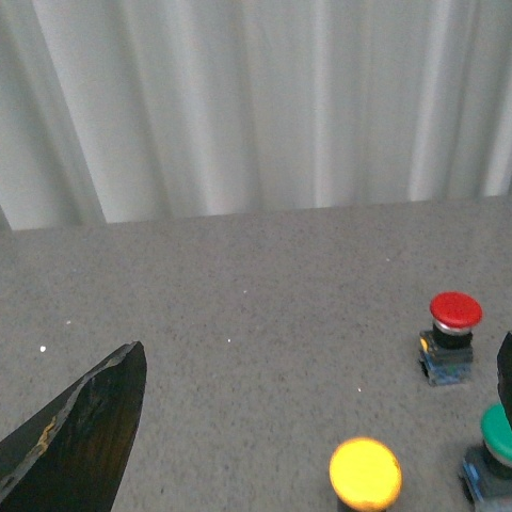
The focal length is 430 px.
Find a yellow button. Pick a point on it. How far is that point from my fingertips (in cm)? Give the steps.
Where the fingertips would meet: pixel (318, 339), depth ≈ 10.2 cm
Yellow button: pixel (366, 479), depth ≈ 22.4 cm
Ahead = object depth − fingertip depth = 22.4 − 10.2 = 12.2 cm
Right of the fingertips ≈ 3.8 cm
Down from the fingertips ≈ 9.6 cm
Straight-line distance = √(ahead² + right² + down²) = √(12.2² + 3.8² + 9.6²) = 16.0 cm
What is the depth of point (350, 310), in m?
0.433
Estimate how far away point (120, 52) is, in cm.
52.4
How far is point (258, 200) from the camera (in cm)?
63.6
